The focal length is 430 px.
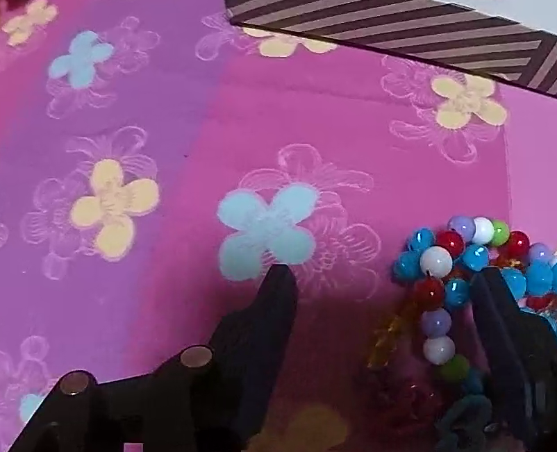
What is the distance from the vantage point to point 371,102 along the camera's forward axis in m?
0.17

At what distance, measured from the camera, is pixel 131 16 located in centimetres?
20.6

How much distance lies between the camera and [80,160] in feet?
0.55

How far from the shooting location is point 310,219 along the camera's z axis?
0.502ft

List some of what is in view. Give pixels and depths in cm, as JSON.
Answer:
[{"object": "striped box", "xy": [458, 42], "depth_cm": 16.2}]

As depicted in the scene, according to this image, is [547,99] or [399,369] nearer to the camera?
[399,369]

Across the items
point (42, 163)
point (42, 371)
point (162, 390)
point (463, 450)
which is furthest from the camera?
point (42, 163)

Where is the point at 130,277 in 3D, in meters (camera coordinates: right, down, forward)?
(-0.054, 0.019, 0.148)

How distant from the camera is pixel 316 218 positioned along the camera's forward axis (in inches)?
6.02

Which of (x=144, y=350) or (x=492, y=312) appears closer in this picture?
(x=492, y=312)

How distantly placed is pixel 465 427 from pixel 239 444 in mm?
77

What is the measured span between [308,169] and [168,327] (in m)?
0.08

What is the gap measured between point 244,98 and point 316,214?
0.06 m

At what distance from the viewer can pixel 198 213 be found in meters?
0.16

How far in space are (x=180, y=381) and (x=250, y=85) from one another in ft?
0.45

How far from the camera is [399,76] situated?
0.18 meters

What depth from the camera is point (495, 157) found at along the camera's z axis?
0.522 ft

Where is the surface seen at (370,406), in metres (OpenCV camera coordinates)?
(0.026, 0.058, 0.125)
